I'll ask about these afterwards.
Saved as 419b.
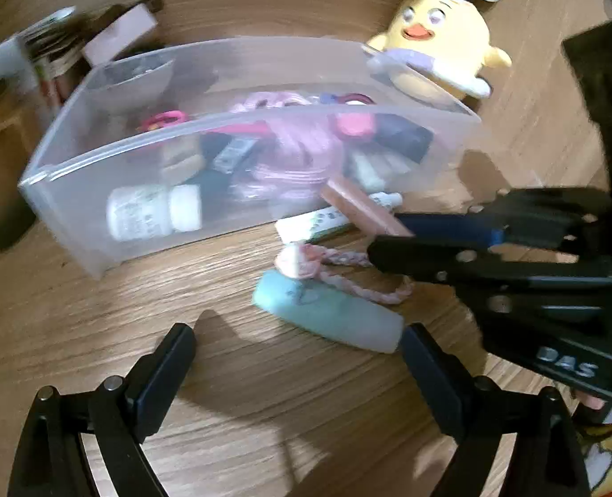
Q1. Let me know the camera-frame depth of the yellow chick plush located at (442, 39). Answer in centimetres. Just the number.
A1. 22.8

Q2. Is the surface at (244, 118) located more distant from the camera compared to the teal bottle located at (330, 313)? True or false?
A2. false

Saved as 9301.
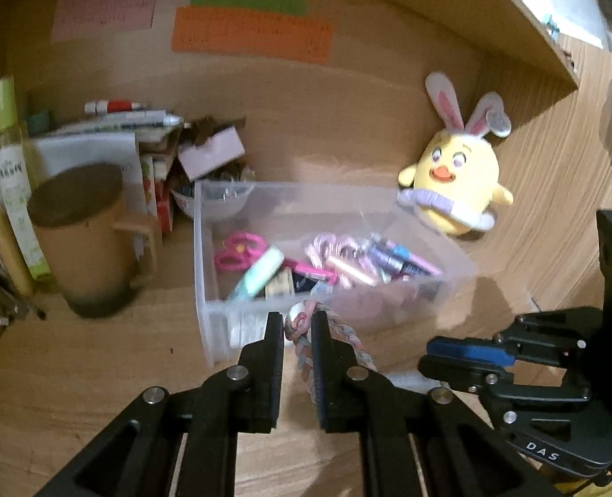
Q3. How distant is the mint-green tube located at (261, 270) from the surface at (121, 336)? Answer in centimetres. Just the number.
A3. 13.9

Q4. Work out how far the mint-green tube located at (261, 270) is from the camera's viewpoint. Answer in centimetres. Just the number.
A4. 22.3

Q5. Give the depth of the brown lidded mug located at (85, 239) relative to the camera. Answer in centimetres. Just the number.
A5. 14.6

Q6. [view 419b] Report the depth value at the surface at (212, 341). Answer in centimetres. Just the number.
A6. 11.7

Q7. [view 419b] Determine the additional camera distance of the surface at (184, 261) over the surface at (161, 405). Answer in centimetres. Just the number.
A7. 6.8

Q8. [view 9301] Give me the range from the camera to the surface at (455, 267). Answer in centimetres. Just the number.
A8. 26.4

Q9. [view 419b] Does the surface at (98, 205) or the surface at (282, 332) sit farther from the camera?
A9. surface at (282, 332)

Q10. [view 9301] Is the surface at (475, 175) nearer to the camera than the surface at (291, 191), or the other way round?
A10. surface at (291, 191)

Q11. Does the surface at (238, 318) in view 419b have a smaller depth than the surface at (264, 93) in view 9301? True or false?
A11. true

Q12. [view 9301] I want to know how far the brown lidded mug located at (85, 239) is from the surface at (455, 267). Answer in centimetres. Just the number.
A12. 33.8

